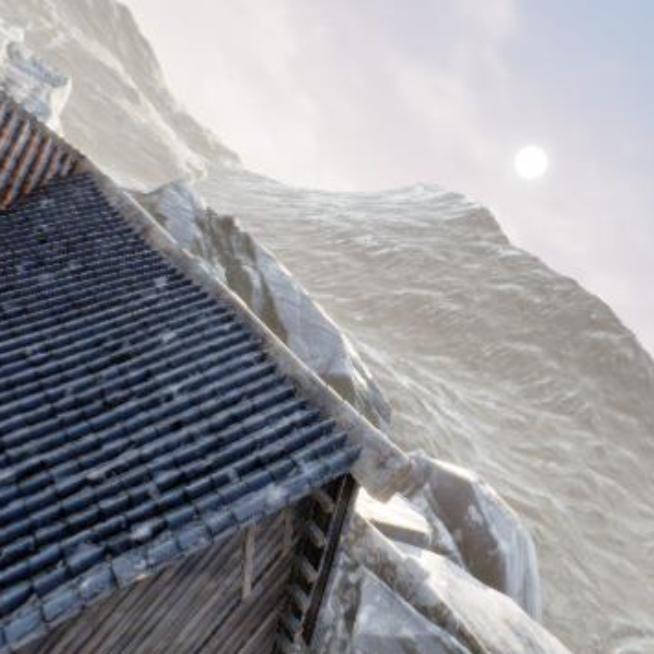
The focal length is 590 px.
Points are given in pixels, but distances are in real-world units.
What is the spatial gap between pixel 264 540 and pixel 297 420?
124 cm

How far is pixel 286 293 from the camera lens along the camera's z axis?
84.5ft

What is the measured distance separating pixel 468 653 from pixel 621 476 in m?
68.1

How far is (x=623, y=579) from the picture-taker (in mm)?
48939

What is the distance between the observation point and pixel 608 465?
73.0 meters

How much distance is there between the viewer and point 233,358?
19.7 feet

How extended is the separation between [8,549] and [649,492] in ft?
276

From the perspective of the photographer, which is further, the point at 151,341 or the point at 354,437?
the point at 151,341

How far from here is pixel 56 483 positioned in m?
4.83

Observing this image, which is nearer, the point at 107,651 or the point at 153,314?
the point at 107,651

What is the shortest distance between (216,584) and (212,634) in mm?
675

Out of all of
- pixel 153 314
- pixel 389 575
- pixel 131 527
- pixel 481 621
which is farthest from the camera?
pixel 481 621

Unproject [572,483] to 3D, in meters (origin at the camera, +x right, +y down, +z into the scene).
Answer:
(26.39, 16.64, 61.15)

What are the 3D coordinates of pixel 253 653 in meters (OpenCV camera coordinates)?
(-0.70, 3.39, 6.65)

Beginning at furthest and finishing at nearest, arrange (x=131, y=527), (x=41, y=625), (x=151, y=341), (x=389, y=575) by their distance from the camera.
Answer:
(x=389, y=575) → (x=151, y=341) → (x=131, y=527) → (x=41, y=625)

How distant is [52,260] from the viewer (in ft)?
24.4

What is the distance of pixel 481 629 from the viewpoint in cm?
1899

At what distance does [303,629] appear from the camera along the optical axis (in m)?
6.40

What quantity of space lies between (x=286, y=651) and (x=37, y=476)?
10.9 ft

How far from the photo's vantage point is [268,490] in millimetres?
4723

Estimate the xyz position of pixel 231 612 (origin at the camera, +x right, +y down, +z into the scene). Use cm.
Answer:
(-83, 265, 594)

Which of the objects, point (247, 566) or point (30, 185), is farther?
point (30, 185)

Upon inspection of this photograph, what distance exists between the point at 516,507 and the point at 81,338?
153 feet
